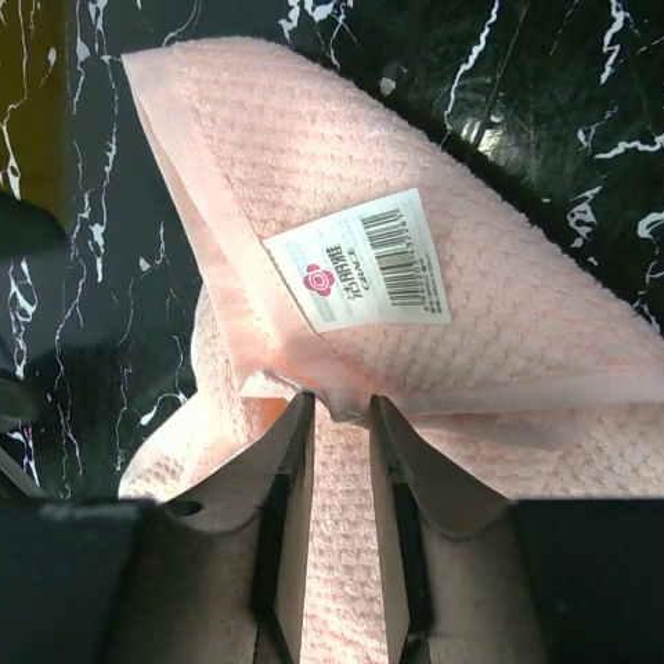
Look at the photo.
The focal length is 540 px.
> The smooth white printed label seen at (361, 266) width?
2.8 cm wide.
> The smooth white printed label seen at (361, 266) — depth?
About 13.2 cm.
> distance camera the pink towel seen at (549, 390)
Roughly 12.1 cm from the viewpoint.
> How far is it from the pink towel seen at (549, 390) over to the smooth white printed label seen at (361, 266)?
That's roughly 5.2 cm.
